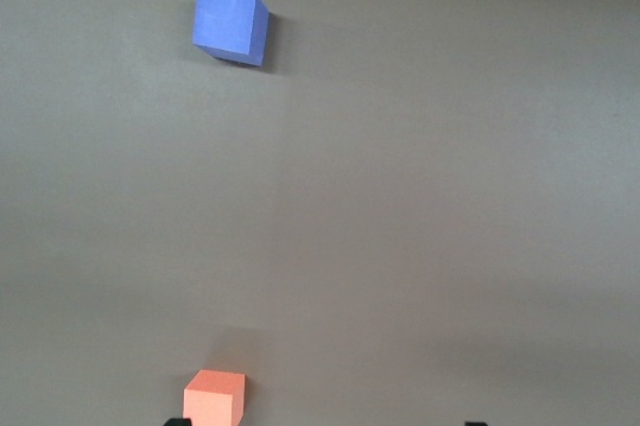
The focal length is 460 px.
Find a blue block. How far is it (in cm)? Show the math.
Location: (232, 14)
Endpoints: (195, 18), (267, 29)
Span in the image = √((267 − 195)² + (29 − 18)²) = 73 px
Real span ≈ 7.6 cm
Depth = focal length × real span ÷ span in the image = 460 × 7.6 ÷ 73 = 47.9 cm
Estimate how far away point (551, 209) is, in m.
0.57
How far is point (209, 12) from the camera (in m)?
0.47
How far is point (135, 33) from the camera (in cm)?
52.7
